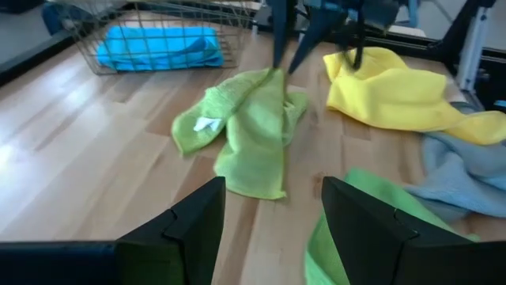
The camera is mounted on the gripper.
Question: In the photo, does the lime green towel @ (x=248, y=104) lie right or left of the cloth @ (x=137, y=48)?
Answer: right

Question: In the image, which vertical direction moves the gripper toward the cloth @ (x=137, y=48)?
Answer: up

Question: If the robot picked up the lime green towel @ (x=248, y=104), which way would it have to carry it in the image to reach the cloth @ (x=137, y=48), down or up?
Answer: up

